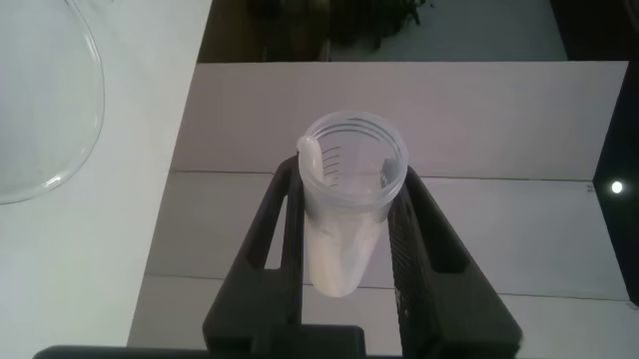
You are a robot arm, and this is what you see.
How far away does the surface at (551, 133) sit from the point where this was shot? Tell me briefly.
Answer: Roughly 43.5 in.
Which one's further back, the surface at (573, 335) or the surface at (159, 49)? Tell me briefly.
Answer: the surface at (573, 335)
The surface at (611, 100) — depth? Tell me briefly.
Answer: Maybe 40.8 in.
Can you tell how far the surface at (38, 101) is from the camera? Tell me briefly.
Answer: Roughly 4.6 in.
the depth at the surface at (382, 273)? Tell me briefly.
Answer: Its depth is about 41.1 in.
From this vantage point, how far off is the surface at (231, 242)? Tell me briefly.
Answer: Its depth is about 44.3 in.
Estimate, in the real 3D scene, the distance from the surface at (551, 133) to the surface at (573, 335). Tell me briefly.
Answer: That's roughly 25.3 in.
